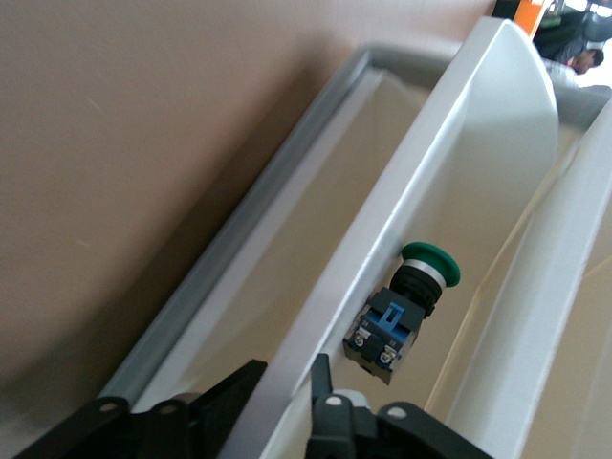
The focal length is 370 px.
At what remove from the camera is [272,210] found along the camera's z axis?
201mm

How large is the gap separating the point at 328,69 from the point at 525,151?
0.14 m

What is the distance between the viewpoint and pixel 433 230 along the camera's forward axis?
0.30m

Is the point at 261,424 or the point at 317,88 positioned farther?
the point at 317,88

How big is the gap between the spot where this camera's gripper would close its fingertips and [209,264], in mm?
68

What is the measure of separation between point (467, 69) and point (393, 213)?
82 mm

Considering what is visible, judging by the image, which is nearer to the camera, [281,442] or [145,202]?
[281,442]

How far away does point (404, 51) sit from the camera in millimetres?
235

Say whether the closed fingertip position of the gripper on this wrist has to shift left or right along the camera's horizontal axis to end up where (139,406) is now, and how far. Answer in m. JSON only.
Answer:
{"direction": "left", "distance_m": 0.069}

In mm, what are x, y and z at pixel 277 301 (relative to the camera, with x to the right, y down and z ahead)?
(-19, 41, 226)

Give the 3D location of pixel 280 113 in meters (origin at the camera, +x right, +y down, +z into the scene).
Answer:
(-0.016, -0.067, 0.205)

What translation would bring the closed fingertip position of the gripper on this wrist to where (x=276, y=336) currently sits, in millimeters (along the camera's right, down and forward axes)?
(-10, 4, 75)

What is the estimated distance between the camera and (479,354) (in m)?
0.19

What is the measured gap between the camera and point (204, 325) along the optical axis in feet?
0.61

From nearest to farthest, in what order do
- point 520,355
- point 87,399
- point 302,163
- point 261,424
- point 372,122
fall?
point 261,424, point 520,355, point 87,399, point 302,163, point 372,122

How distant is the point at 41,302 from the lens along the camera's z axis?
0.13 m

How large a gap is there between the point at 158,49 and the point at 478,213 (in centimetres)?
25.3

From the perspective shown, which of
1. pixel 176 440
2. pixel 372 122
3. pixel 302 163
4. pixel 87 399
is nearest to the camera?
pixel 176 440

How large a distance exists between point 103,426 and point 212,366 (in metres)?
0.09

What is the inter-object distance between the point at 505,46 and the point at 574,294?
0.405ft

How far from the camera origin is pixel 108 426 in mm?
101

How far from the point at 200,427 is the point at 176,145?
0.10 metres

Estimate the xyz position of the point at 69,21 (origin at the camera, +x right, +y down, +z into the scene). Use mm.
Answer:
(-66, -58, 101)

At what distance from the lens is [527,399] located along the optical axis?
5.38 inches

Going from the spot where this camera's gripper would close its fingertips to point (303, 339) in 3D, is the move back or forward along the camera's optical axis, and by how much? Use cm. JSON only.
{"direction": "back", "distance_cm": 3.6}

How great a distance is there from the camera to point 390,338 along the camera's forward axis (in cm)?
20.0

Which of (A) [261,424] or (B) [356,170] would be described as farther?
(B) [356,170]
